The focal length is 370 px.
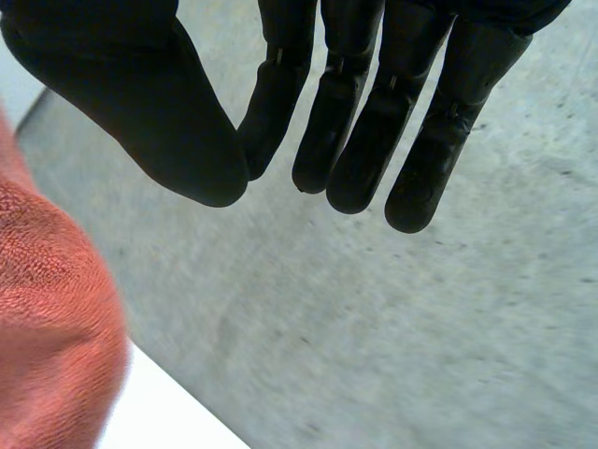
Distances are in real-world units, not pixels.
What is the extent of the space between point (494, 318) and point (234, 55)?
59.7 centimetres

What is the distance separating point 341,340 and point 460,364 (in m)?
0.159

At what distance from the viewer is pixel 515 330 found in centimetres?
47.8

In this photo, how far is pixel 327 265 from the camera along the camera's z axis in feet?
1.810

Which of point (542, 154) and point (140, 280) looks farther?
point (140, 280)

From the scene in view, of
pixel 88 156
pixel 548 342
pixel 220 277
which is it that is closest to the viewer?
pixel 548 342

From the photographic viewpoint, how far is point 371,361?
20.10 inches

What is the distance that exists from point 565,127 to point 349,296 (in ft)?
1.274

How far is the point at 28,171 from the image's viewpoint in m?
0.720

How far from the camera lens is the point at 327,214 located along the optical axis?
567mm

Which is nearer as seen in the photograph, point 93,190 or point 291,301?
point 291,301

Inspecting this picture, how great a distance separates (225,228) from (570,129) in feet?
1.731

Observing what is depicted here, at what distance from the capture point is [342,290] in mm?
539

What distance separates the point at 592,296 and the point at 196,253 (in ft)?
1.840

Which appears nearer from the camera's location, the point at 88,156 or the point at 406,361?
the point at 406,361

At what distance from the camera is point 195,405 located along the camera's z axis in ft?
1.758

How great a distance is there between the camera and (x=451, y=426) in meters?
0.473

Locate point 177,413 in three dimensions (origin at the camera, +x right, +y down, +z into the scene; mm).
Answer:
(-159, 257, 489)

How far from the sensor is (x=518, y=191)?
1.680ft

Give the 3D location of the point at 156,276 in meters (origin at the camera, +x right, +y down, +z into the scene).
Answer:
(-0.231, 0.091, 0.611)

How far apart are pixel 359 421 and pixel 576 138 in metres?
0.494

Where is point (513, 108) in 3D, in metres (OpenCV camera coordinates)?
(0.320, -0.165, 0.537)

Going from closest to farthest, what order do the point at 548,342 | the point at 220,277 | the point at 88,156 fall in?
the point at 548,342 → the point at 220,277 → the point at 88,156
